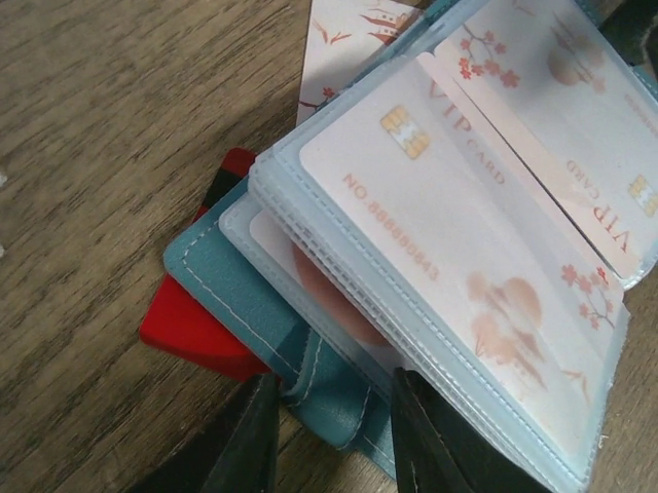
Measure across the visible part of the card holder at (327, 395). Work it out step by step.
Real size ≈ 6.5 cm
Edges: (200, 217), (349, 449)
Size in the image = √((349 − 200)² + (449 − 217)²) = 276 px
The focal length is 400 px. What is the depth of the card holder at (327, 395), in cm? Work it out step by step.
Depth = focal length × real size ÷ size in the image = 400 × 6.5 ÷ 276 = 9.4 cm
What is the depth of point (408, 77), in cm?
10.0
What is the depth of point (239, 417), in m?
0.070
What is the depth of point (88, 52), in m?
0.099
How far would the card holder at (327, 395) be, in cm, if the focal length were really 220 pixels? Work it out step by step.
Depth = focal length × real size ÷ size in the image = 220 × 6.5 ÷ 276 = 5.2 cm
